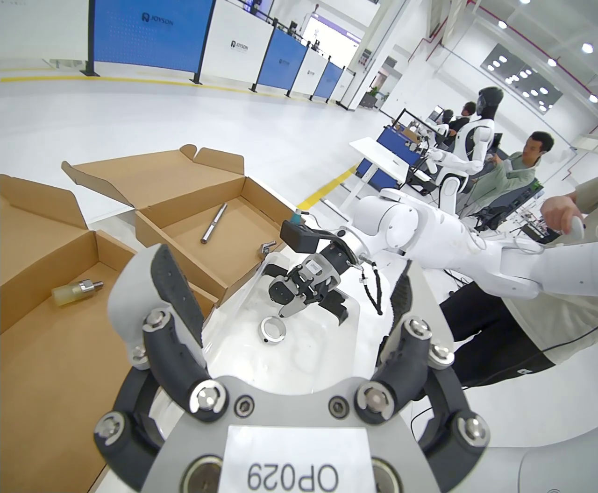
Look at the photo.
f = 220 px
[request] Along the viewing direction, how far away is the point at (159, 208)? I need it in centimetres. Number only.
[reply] 41.9
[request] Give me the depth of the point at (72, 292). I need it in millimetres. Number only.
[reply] 287
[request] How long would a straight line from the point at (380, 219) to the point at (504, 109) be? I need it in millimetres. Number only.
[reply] 6945
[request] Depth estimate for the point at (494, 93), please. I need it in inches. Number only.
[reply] 61.7
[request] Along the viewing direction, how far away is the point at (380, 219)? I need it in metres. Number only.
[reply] 0.372
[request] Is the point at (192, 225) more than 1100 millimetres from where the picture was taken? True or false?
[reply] false
